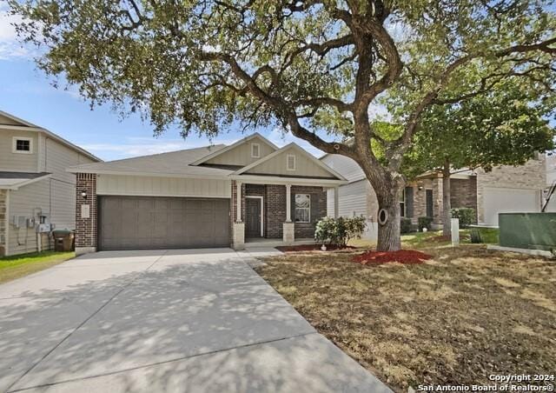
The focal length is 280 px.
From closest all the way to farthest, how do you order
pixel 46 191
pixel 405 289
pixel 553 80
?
pixel 405 289 → pixel 553 80 → pixel 46 191

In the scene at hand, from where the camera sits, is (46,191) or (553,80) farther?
(46,191)

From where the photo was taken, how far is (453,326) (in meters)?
3.68

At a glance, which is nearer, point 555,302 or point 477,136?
point 555,302

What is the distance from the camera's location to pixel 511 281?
584 cm

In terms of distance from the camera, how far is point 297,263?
8469mm

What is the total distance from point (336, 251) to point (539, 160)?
18280 mm

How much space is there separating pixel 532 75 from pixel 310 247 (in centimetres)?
1027

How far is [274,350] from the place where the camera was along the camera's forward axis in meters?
3.13

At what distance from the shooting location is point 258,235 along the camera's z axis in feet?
49.5

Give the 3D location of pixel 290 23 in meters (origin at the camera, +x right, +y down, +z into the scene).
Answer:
(0.43, -5.82, 9.32)

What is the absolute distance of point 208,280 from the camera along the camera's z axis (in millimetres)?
6484

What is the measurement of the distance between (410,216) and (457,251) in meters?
8.64

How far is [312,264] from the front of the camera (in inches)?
324

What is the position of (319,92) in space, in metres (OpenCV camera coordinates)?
(1.53, -3.84, 10.22)

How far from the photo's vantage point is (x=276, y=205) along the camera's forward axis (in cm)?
1469

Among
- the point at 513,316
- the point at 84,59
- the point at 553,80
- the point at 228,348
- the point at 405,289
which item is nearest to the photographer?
the point at 228,348

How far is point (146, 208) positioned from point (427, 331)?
1130 centimetres

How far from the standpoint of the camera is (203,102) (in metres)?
9.98

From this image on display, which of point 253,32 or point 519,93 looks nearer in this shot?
point 253,32

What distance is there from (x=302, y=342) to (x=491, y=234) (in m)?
13.5

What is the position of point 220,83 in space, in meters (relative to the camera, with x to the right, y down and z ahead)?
(-2.02, -3.96, 9.65)

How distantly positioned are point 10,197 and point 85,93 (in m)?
7.53
